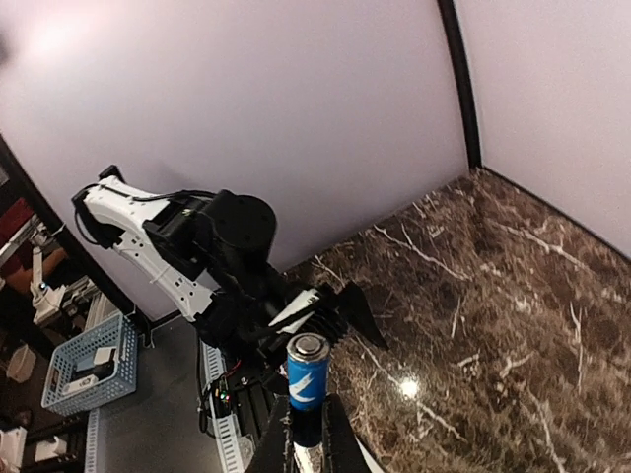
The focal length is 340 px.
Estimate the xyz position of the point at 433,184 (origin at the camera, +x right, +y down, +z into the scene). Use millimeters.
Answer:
(355, -147, 892)

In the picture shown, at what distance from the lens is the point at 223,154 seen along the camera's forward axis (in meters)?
0.67

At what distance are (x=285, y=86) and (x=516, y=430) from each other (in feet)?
2.39

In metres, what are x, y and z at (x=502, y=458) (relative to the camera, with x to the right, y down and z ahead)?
(0.268, 0.303, 0.339)

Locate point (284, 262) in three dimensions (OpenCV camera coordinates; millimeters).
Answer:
(-55, 64, 848)

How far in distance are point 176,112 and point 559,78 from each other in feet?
2.47

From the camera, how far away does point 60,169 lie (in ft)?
1.83

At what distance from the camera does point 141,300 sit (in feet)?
2.55

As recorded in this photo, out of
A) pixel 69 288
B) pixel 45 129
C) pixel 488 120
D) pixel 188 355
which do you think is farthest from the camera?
pixel 69 288

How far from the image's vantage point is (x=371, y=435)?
44.6cm

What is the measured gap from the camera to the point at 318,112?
69.2 centimetres

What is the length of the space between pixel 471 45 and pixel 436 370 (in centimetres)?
72.3

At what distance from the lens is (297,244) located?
829mm

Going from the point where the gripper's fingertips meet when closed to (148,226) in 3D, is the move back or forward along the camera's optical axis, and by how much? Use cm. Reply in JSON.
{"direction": "forward", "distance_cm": 25.9}

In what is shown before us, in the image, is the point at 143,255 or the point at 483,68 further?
the point at 483,68

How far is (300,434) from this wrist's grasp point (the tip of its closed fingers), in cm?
0.9

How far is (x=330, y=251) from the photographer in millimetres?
798

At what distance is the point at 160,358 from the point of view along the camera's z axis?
72.0 centimetres

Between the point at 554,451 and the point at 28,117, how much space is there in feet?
3.44

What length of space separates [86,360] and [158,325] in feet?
0.85

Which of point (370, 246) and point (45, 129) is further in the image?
point (370, 246)

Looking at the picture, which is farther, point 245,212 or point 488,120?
point 488,120

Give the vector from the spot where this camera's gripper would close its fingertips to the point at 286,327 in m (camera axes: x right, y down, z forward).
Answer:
(-0.016, 0.021, 0.174)

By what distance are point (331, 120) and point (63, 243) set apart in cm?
65.9

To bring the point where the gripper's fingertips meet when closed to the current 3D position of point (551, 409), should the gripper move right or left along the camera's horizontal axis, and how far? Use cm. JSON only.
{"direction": "right", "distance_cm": 35.5}

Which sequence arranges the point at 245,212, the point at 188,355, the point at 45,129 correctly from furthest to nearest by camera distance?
the point at 188,355 > the point at 45,129 > the point at 245,212

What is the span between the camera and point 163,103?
576 mm
